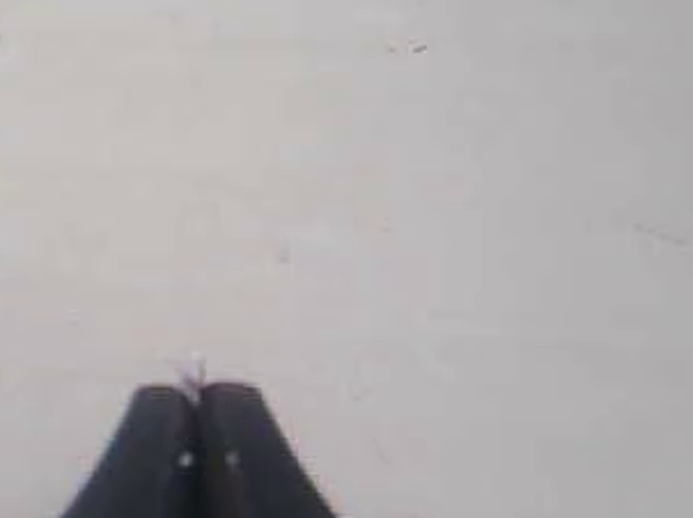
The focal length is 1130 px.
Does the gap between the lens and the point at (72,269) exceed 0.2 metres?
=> yes
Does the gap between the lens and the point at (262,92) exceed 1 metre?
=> no
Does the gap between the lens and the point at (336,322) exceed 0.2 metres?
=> yes
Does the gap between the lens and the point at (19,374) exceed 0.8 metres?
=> no
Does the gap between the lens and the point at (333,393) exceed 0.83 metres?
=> no
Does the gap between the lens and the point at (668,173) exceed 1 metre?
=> no
